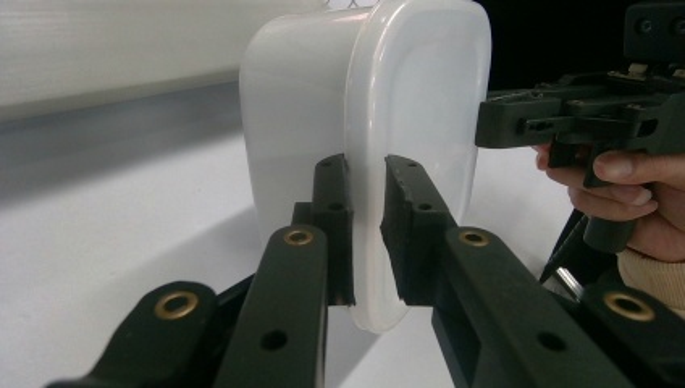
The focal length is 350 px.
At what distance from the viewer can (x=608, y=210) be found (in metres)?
0.22

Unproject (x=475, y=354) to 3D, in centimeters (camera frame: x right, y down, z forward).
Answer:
(2.5, 3.0, 6.5)

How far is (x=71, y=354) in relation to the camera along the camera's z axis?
0.15 m

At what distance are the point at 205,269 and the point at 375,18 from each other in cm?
15.3

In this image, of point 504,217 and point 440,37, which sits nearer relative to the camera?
point 440,37

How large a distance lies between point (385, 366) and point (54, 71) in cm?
25.5

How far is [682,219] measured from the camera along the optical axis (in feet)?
0.70

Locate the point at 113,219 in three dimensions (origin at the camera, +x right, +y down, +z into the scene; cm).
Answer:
(-12.0, 1.3, 18.2)

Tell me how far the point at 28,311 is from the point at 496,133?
0.23m

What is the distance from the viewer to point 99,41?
0.21m

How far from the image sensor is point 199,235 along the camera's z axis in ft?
0.66

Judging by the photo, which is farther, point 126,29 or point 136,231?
point 126,29

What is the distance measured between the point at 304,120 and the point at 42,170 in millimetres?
141

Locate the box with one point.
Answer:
(307, 122)

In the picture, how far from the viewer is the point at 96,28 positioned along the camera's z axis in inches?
8.41

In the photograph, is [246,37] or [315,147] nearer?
[315,147]

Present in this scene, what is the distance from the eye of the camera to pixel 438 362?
9.64 inches

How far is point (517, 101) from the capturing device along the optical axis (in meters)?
0.18
